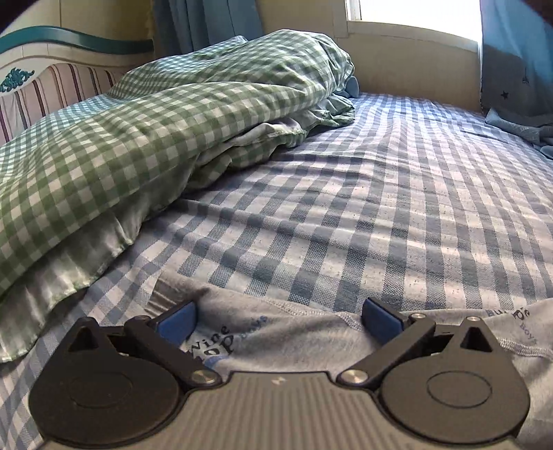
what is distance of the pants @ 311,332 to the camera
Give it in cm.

around 11.9 cm

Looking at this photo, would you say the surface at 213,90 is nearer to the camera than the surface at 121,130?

no

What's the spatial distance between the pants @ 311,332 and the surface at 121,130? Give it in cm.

around 25.0 cm

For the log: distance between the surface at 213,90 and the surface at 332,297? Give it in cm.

around 26.9 cm

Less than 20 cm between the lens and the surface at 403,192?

no

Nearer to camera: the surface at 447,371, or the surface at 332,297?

the surface at 447,371

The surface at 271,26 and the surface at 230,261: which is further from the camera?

the surface at 271,26

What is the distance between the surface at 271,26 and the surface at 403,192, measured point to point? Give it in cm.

around 99.0 cm

